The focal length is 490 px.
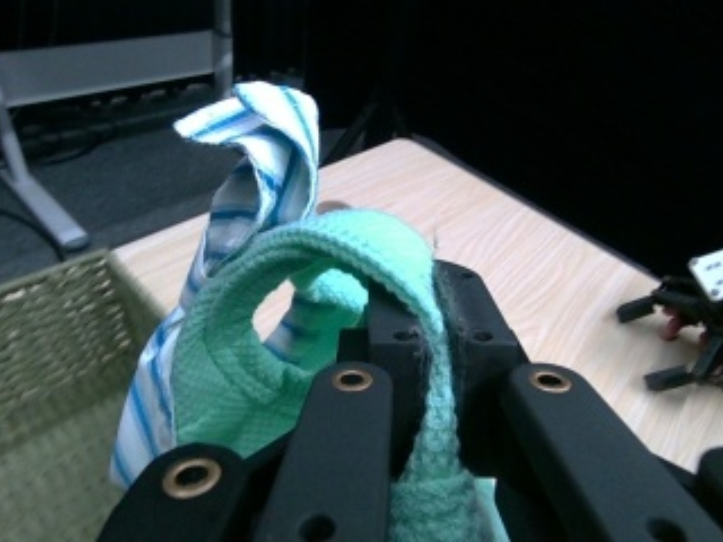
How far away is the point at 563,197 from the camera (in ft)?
5.13

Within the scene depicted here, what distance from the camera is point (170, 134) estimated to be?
1980mm

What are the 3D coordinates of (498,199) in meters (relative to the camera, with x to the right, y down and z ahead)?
(0.202, -0.105, 0.716)

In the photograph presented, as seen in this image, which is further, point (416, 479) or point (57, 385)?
point (57, 385)

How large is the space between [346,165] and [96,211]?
1.19m

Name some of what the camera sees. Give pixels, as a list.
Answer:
- green cloth (321, 299)
- striped cloth (249, 170)

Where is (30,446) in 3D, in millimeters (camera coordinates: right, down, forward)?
(-235, 125, 354)

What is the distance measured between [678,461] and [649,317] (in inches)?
7.69

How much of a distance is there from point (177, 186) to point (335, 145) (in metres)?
0.59

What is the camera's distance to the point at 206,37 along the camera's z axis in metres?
1.84

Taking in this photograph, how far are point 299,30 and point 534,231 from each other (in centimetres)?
223.9

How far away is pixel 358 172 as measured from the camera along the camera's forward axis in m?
0.71

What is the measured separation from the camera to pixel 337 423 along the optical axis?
0.205ft

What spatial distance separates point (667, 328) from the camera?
549 millimetres

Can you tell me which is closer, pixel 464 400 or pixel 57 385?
pixel 464 400

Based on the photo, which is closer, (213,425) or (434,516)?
(434,516)

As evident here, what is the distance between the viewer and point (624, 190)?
141.0cm

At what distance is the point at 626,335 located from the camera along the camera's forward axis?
0.55 meters
